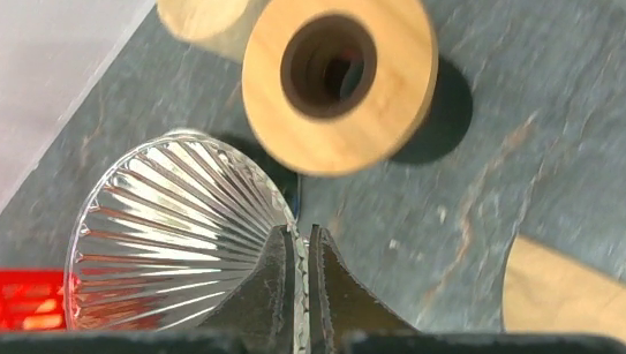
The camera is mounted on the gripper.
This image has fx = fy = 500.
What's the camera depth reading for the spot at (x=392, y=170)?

about 40.9 cm

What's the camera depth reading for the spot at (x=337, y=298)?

about 9.1 cm

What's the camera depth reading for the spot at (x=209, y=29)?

about 37.2 cm

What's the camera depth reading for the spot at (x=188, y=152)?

about 17.2 cm

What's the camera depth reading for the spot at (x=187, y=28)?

about 38.3 cm

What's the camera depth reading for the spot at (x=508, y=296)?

about 35.7 cm

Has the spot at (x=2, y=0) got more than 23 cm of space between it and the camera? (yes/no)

yes

